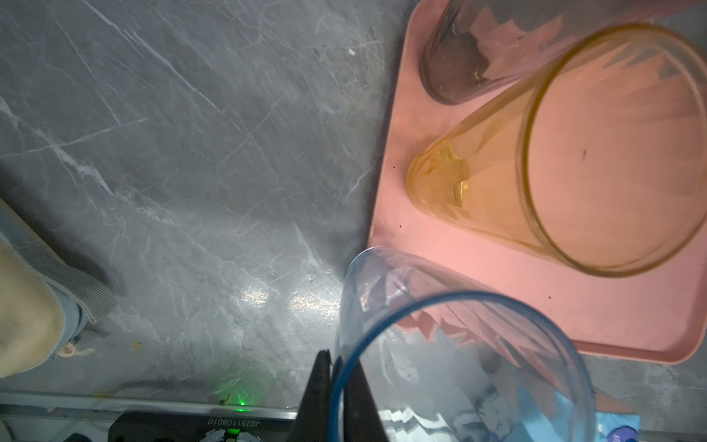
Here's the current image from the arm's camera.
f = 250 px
Input: What depth does the camera see the point at (53,272) at in centimetres? Tell me briefly.
Output: Close to 17.5 cm.
Input: Between the point at (495,200) and the point at (245,295), what's closest to the camera? Tell me briefly.
Output: The point at (495,200), by the look of it.
Input: Need depth of the point at (294,178) from the camera. Give it in centimetres. Answer in a sentence.
Output: It's about 21.6 cm away.
Input: For my depth test, please say which of the point at (538,241) and the point at (285,213) is the farther object. Answer in a sentence.
Output: The point at (285,213) lies farther out.
Input: Report the depth value at the point at (167,186). Give it in centimetres. Tell me briefly.
Output: Roughly 20.5 cm from the viewpoint.
Input: distance from the point at (53,272) to the point at (245,295) in centimetres? Tell me briefly.
Output: Straight line: 13.1 cm.
Input: What's the straight distance from the point at (495,200) over to the point at (285,213) in centimetres? Tell me briefly.
Output: Roughly 16.1 cm in a straight line.
